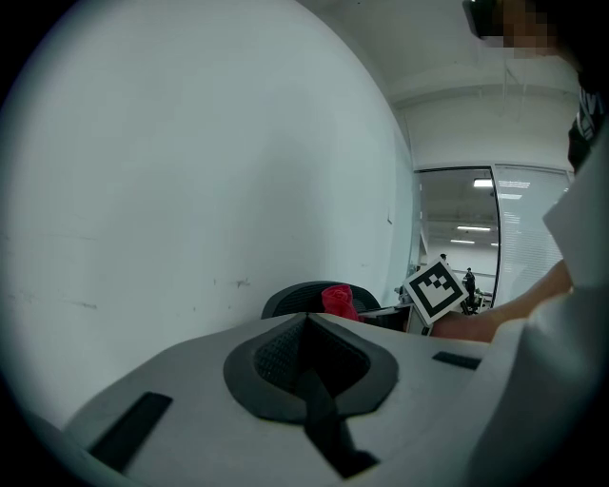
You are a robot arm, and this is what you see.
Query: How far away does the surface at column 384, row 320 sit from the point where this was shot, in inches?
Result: 6.9
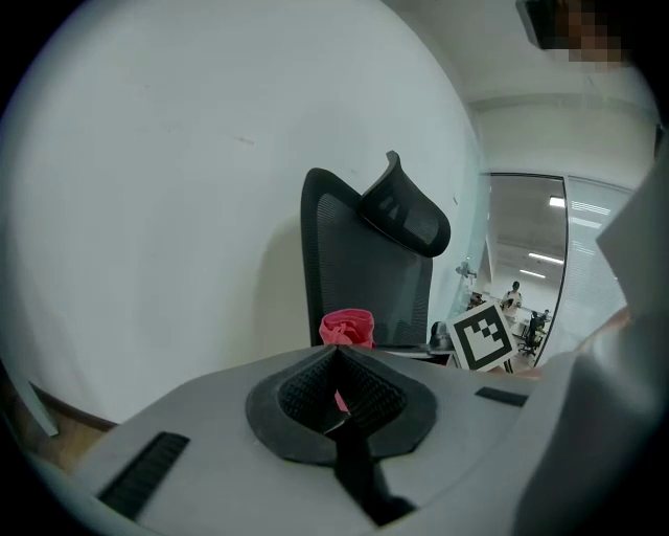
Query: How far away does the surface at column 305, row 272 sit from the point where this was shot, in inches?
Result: 9.0
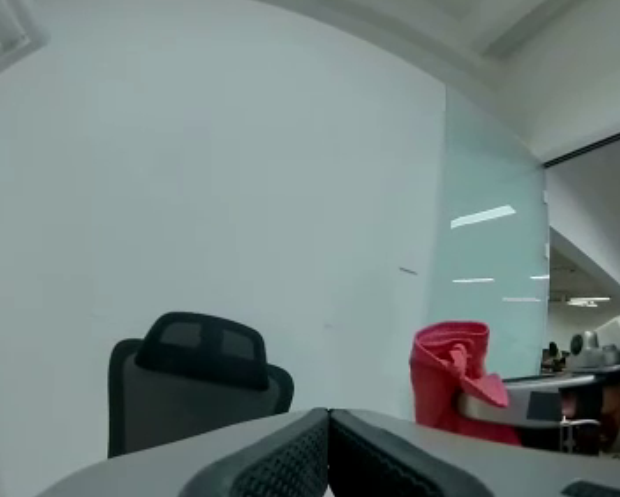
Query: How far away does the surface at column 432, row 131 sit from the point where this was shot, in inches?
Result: 47.8
